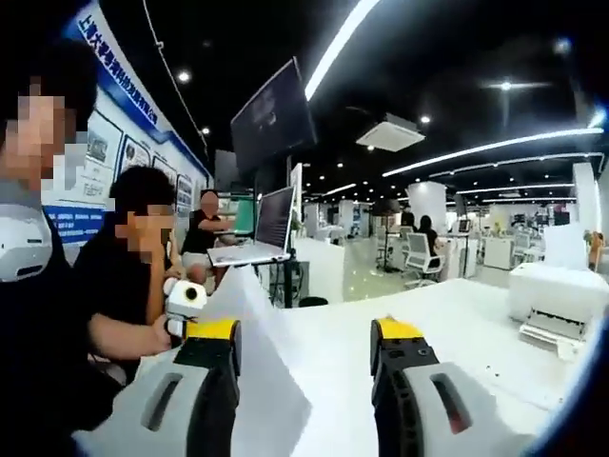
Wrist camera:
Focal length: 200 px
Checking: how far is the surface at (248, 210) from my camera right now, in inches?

approximately 61.2 in

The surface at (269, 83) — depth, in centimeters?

approximately 62.9 cm

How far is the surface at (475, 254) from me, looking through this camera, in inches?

approximately 118.3 in

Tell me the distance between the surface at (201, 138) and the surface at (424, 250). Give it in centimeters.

approximately 466.4 cm

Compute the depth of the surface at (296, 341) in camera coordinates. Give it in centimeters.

approximately 39.7 cm

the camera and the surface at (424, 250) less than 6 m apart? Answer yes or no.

yes

